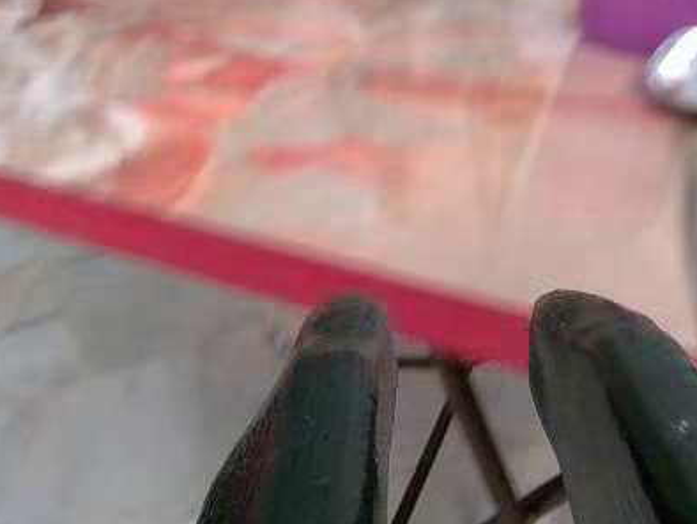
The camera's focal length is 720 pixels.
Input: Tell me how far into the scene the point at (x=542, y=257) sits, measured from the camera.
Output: Estimated at 0.174 meters.
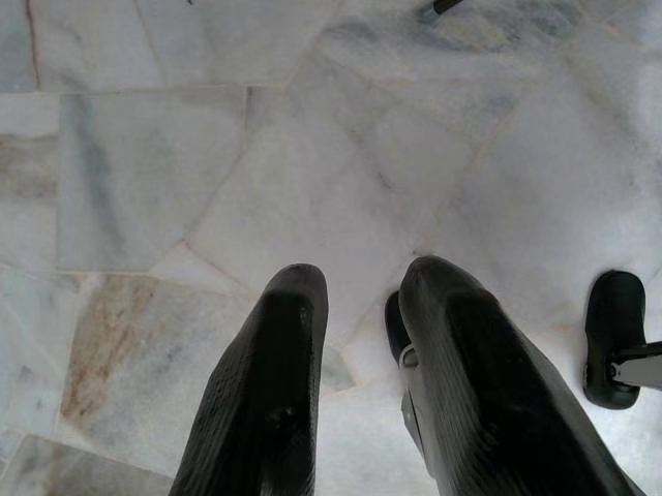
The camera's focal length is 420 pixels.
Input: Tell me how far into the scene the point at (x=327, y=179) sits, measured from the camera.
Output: Estimated at 0.678 meters.
